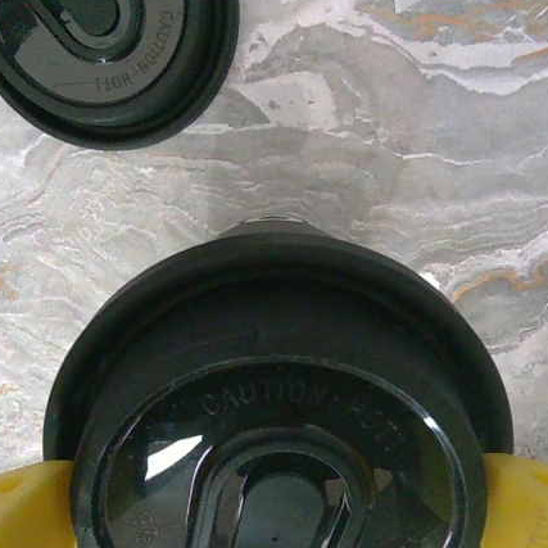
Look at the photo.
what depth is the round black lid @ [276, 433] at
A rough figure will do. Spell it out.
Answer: Eight centimetres.
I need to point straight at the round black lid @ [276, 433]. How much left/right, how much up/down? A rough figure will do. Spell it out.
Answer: Zero centimetres to the left, two centimetres up.
